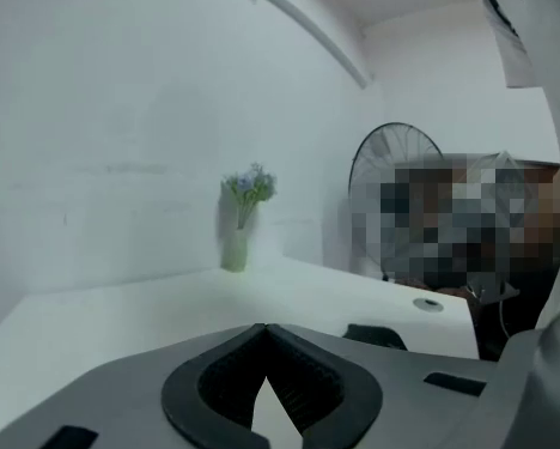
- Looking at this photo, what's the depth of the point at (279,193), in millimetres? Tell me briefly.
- In camera coordinates, the point at (279,193) has a depth of 692 mm.
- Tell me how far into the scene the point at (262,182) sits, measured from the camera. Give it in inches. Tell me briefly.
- The range from the camera to the point at (262,182) is 18.4 in.
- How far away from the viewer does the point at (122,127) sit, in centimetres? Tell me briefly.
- The camera sees the point at (122,127) at a depth of 31.5 cm.
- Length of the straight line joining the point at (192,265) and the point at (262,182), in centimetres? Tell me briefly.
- The 3D distance between the point at (192,265) and the point at (262,182) comes to 29.9 cm.
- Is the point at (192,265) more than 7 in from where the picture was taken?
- yes
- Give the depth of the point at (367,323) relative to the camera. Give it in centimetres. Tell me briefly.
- From the viewpoint of this photo, the point at (367,323) is 26.9 cm away.
